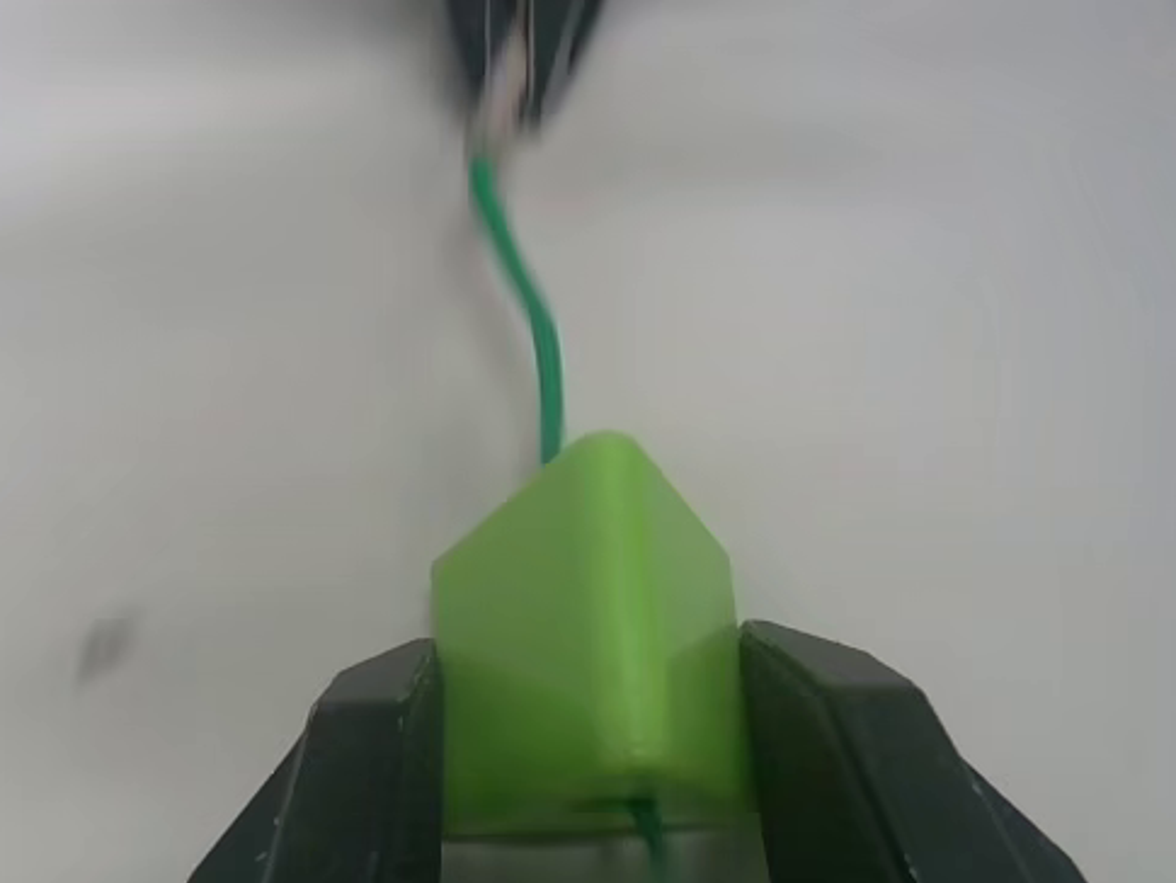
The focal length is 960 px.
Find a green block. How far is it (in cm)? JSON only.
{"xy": [585, 627], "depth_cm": 8.2}
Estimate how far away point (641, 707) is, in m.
0.076
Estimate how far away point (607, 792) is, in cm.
7.6
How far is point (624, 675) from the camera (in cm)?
7.7
